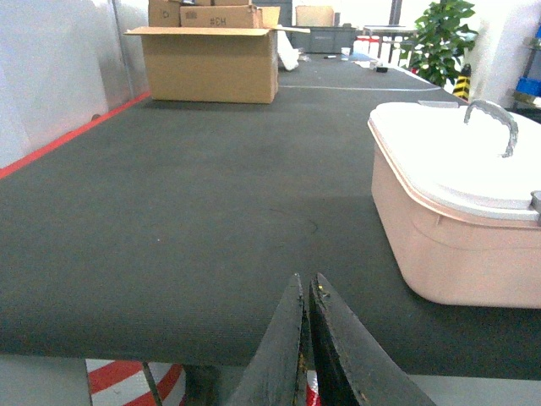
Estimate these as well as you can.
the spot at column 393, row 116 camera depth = 50cm
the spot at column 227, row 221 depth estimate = 55cm
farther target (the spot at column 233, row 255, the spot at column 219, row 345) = the spot at column 233, row 255
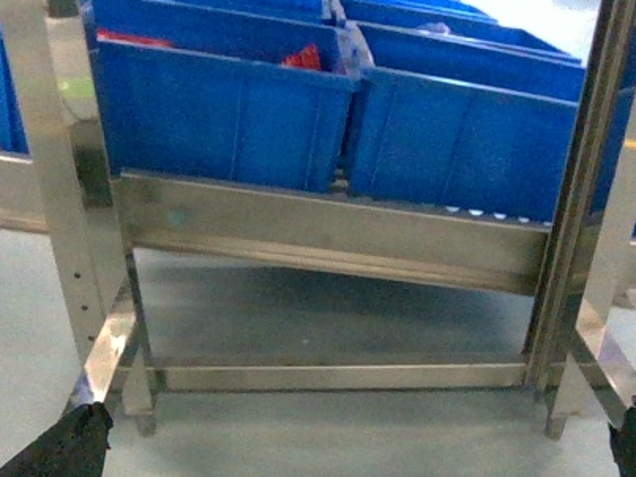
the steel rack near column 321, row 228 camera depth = 86cm
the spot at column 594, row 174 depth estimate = 75cm
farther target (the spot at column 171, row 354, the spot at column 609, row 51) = the spot at column 171, row 354
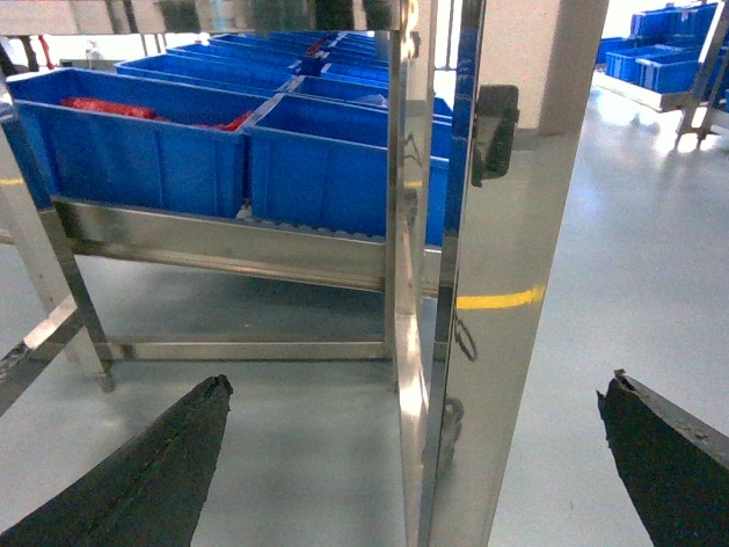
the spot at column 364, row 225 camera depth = 92cm
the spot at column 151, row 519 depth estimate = 8cm
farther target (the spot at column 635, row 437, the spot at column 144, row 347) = the spot at column 144, row 347
